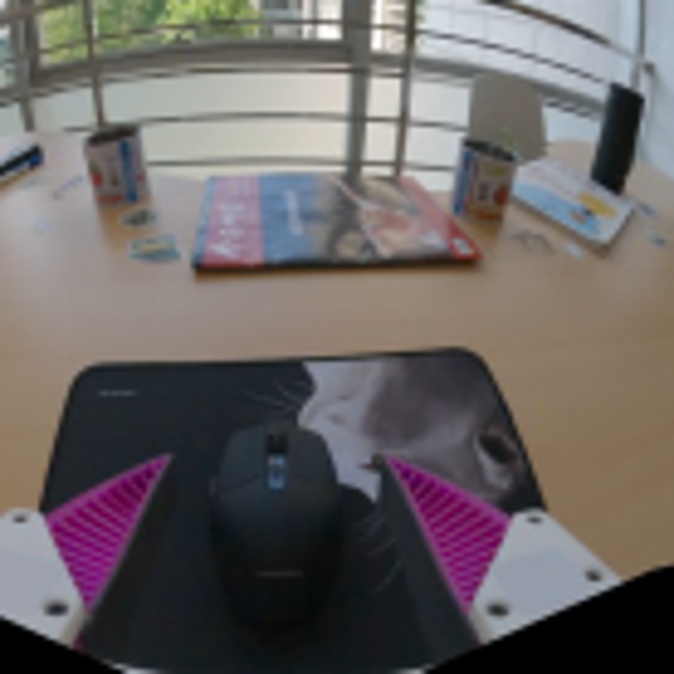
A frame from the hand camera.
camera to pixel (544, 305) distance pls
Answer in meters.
0.373 meters.
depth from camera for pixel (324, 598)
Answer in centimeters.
17.5 centimeters.
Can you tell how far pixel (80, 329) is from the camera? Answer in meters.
0.296 meters.
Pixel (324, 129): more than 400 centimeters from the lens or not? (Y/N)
N.
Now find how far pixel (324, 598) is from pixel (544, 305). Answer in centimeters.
31.9 centimeters.
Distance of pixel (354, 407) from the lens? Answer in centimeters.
27.2 centimeters.
